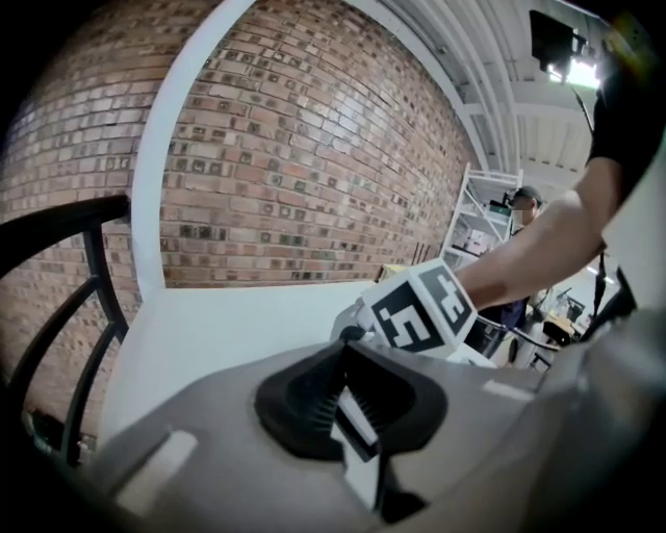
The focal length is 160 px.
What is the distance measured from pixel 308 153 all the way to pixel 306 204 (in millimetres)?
228

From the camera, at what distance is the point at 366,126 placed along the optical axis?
658 mm

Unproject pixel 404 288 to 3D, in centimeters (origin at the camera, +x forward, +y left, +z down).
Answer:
(11.4, -5.2, 1.9)

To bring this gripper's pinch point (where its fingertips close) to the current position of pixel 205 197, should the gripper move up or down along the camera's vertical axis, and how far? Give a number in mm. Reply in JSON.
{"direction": "up", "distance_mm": 307}

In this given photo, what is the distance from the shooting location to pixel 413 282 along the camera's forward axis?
0.107m

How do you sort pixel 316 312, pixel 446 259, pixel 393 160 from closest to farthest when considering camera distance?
1. pixel 316 312
2. pixel 393 160
3. pixel 446 259

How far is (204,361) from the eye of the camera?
0.189 meters

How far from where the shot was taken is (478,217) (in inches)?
49.08

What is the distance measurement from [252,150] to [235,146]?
6.6 centimetres

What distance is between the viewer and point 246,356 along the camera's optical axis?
0.231 metres

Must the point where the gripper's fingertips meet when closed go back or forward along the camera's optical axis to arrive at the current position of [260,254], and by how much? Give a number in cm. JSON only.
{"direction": "forward", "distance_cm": 55.4}

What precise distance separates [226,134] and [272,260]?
1.833 feet

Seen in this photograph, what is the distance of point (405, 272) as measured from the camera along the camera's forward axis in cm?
11.3

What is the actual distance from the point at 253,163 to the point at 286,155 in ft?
0.459

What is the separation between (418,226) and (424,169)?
45.3cm

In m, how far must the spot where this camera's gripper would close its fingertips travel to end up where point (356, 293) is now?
0.481

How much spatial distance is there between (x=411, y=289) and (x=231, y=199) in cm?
67.5

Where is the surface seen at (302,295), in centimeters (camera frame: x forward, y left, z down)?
(47.6, 10.6, 9.5)

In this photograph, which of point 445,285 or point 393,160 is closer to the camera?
point 445,285

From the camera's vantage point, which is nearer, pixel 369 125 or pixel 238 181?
pixel 238 181

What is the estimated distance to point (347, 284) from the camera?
2.087ft

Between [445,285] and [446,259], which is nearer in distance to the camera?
[445,285]

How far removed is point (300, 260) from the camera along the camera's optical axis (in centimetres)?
77.6

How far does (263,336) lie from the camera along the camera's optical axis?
28.7cm

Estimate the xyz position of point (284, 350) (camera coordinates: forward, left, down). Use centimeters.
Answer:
(27.1, 9.9, 16.5)

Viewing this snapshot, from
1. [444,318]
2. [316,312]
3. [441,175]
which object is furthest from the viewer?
[441,175]

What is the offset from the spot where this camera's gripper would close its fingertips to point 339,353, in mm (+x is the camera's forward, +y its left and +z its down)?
(-14, 6, 6)
